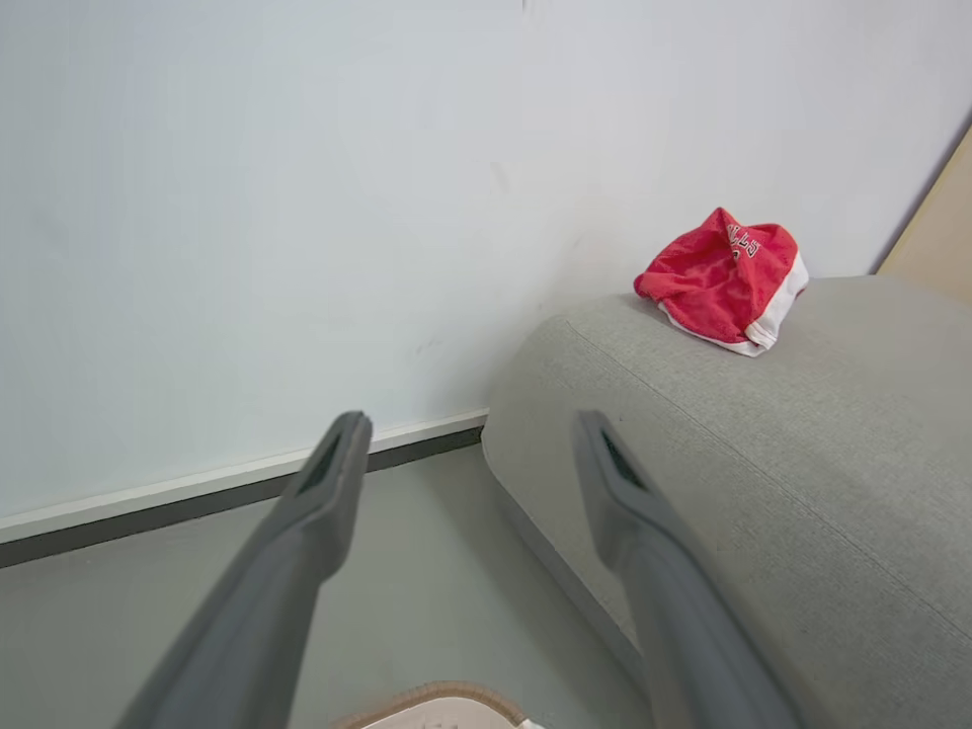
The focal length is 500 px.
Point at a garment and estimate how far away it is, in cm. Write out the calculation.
Pixel: (725, 279)
Edge pixels: (669, 244), (788, 309)
Size in the image = sqrt((788 - 669)^2 + (309 - 244)^2) = 136 px
True size: about 14.3 cm
Depth = focal length * true size / size in the image = 500 * 14.3 / 136 = 52.6 cm
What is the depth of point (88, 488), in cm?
51.8
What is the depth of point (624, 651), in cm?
51.0
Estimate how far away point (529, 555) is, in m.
0.674
